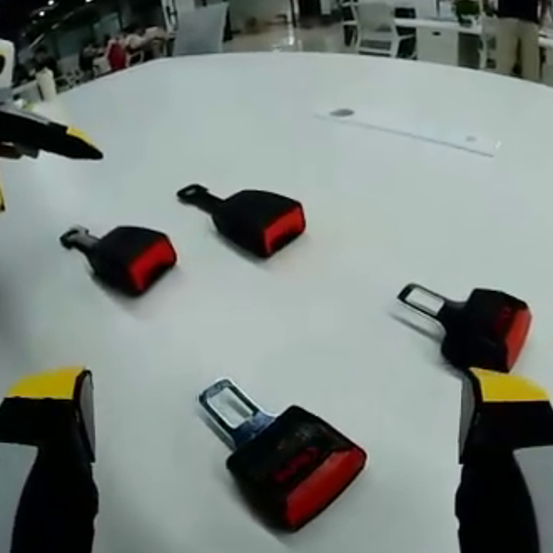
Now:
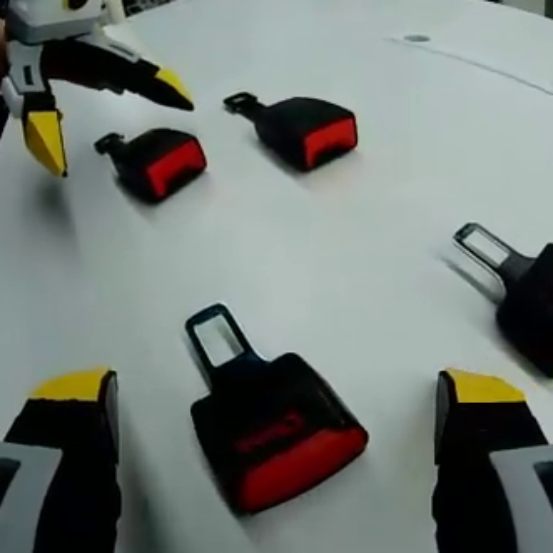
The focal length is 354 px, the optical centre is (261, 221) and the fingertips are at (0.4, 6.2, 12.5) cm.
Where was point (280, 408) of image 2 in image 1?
[297, 446]
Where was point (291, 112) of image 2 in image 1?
[246, 206]
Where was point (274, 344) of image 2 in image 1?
[274, 404]
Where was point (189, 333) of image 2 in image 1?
[204, 405]
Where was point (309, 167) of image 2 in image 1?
[269, 253]
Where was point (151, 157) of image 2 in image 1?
[127, 256]
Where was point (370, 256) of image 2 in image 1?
[332, 322]
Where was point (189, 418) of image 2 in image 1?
[226, 473]
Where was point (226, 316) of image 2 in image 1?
[231, 388]
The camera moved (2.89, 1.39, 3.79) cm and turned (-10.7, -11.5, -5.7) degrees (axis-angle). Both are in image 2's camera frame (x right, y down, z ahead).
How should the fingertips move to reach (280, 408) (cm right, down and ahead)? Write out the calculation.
In image 1: (297, 446)
Lens distortion: noticeable, but triangulation still works here
Corrected for the turn = (297, 446) rotated by (10.7, 11.5, 5.7) degrees = (346, 373)
Disparity in x = 346 - 280 = 66 px
Pixels from centre = 346 - 261 = 85 px
Depth = (focal length × move right - pixels from centre × move ahead) / disparity = (354 × 2.89 - 85 × 3.79) / 66 = (1023.06 - 322.15) / 66 = 700.91 / 66 = 10.6 cm
Right of the camera ≈ 0.6 cm
Down from the camera ≈ 6.2 cm
From the fingertips = (right, down, depth) - fingertips = (0.6, 6.2, 10.6) - (0.4, 6.2, 12.5) = (0.2, 0.0, -1.9) cm
Would the fingertips close on that exact spot? yes
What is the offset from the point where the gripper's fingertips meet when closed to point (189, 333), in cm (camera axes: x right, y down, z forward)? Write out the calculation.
In image 1: (204, 405)
Lens distortion: too large to triangulate
Depth by eye ≈ 15.9 cm
Right of the camera ≈ -3.4 cm
Down from the camera ≈ 5.3 cm
From the fingertips = (right, down, depth) - fingertips = (-3.4, 5.3, 15.9) - (0.4, 6.2, 12.5) = (-3.8, -0.9, 3.4) cm
Would the fingertips close on that exact spot? no
